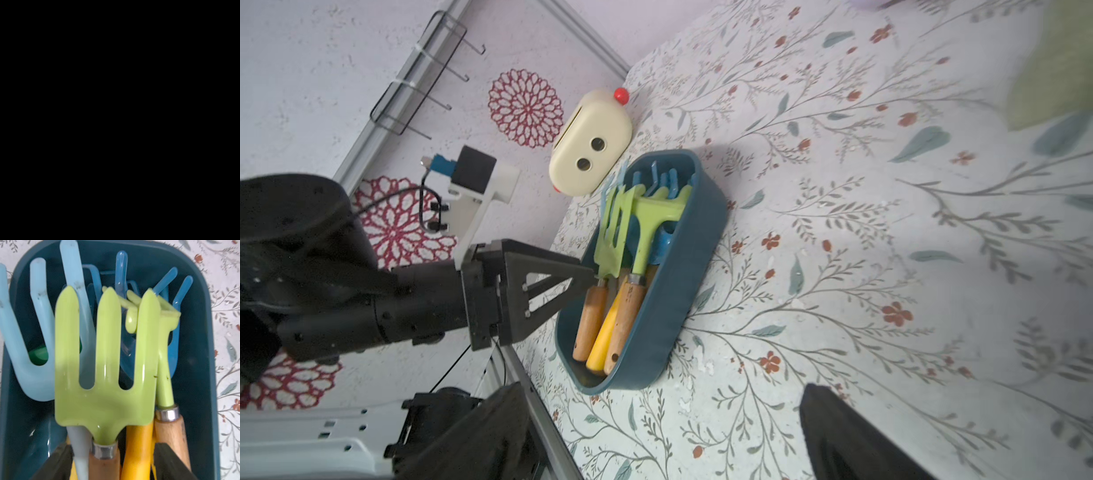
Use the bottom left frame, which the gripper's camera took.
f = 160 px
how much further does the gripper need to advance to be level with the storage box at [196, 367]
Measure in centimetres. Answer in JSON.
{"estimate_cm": 7}
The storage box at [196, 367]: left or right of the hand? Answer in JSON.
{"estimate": "right"}
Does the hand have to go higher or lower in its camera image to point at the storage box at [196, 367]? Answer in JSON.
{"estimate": "up"}
